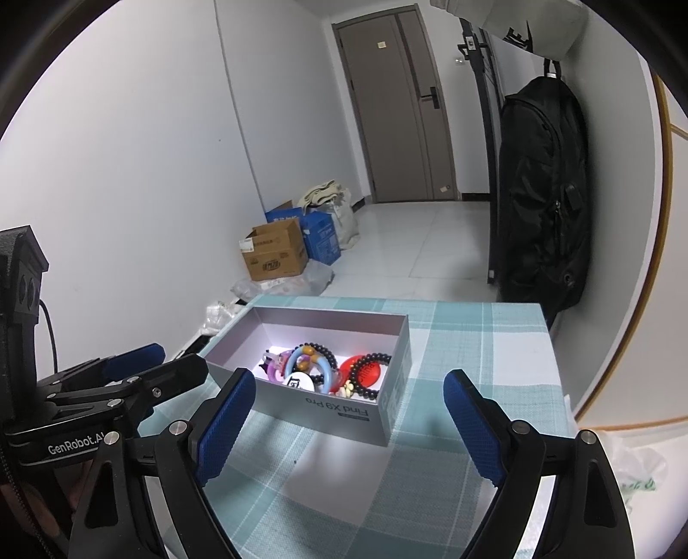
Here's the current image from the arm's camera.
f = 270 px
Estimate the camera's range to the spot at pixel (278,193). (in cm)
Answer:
That's 143.5 cm.
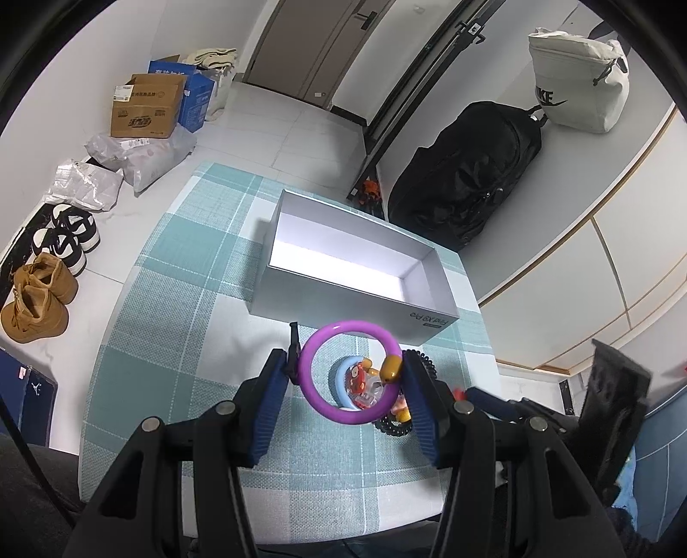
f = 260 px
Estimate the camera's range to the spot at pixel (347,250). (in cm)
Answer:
That's 28.4 cm.
